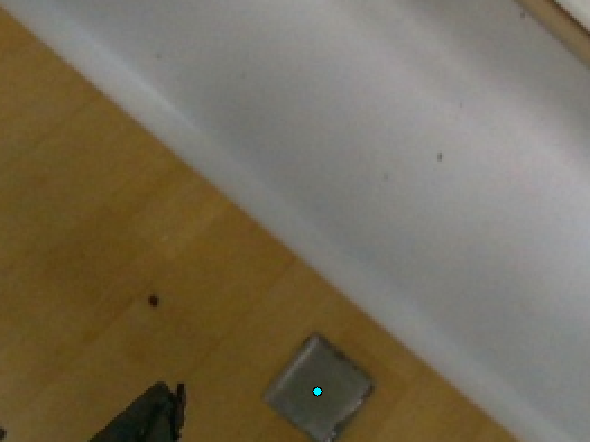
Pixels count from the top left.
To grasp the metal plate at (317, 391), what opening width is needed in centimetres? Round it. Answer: Approx. 12 centimetres.
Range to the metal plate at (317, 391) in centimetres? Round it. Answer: Approx. 105 centimetres.
